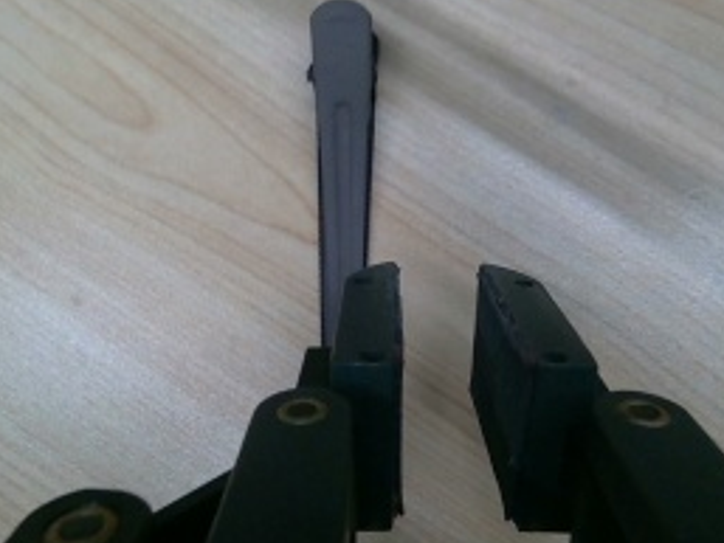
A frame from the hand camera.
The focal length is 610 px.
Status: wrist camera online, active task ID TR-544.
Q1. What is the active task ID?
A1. The active task ID is TR-544.

Q2. Is the separation between the surface at (142, 215) and the camera under 20 cm? Answer in JSON.
A2. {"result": true}

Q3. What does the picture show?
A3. Two dark gripper fingers reach over a pale wood-grain surface, where a slim dark clip-like object lies partly behind the left finger.

Q4. What's the depth of the surface at (97, 468) in this frame? Measure in cm. Answer in JSON.
A4. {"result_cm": 12.6}

Q5. Estimate how far from the lens the surface at (542, 257) is. Measure in cm. Answer in JSON.
A5. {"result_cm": 12.4}

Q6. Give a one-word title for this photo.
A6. Gripper

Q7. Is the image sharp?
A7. No, it looks somewhat soft and grainy.

Q8. does the point at (342, 139) sit closer to the lens than the surface at (488, 409) does
Answer in JSON.
A8. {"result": false}

